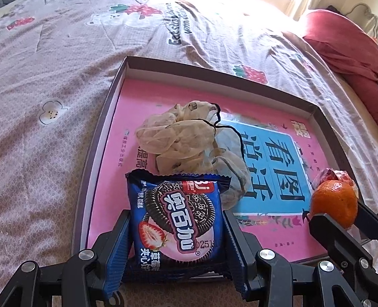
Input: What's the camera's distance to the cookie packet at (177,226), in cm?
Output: 10.2 cm
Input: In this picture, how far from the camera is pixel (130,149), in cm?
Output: 17.8 cm
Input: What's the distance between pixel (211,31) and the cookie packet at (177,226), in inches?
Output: 16.6 in
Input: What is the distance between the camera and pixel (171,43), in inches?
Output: 12.3 in
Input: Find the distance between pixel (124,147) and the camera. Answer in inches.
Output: 7.0 in
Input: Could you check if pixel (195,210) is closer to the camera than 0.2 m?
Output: yes
